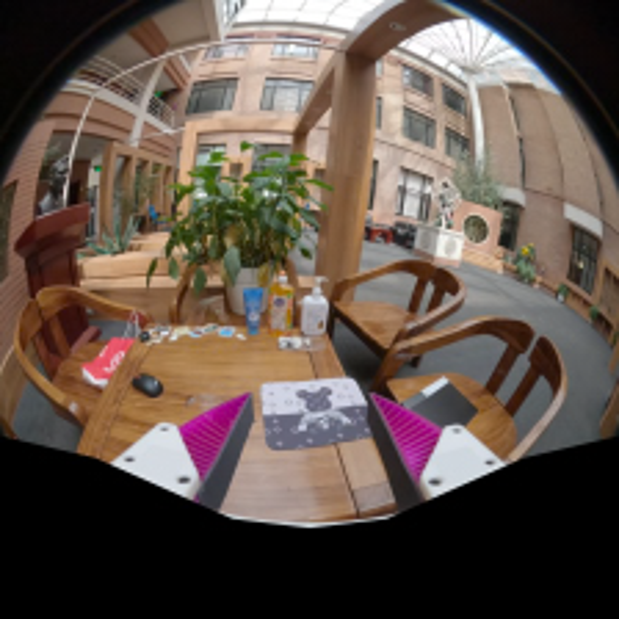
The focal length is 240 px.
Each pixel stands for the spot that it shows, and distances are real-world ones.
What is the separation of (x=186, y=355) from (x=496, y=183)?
29.437 feet

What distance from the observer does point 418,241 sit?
18.727 ft

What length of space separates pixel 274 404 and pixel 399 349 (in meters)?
0.536

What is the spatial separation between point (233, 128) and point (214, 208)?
4.090m

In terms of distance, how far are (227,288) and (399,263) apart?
112.9 centimetres

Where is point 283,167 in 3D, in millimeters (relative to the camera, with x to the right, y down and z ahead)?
(-129, -687, 1027)

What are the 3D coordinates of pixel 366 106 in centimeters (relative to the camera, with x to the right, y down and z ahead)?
(44.1, -158.8, 134.1)

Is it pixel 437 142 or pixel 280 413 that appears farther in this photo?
pixel 437 142

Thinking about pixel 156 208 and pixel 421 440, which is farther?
pixel 156 208

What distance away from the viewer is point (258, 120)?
3.535 metres

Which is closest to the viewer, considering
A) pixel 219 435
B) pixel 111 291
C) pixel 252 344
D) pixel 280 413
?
pixel 219 435

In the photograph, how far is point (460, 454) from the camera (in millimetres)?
73

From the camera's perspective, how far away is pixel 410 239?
642.7cm

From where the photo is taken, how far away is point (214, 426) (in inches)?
4.24

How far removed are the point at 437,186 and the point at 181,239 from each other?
8242 mm

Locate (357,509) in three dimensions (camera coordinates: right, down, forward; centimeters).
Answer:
(8.4, 35.1, 30.1)

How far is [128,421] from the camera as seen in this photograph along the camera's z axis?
0.383 meters

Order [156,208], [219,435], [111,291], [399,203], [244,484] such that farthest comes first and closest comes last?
[399,203] > [156,208] > [111,291] > [244,484] > [219,435]

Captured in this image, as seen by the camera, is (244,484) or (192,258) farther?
(192,258)

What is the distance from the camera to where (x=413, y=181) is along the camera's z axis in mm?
6484

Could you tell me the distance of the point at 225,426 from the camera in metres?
0.110

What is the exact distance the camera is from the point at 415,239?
5827 mm

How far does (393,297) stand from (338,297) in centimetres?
160.1
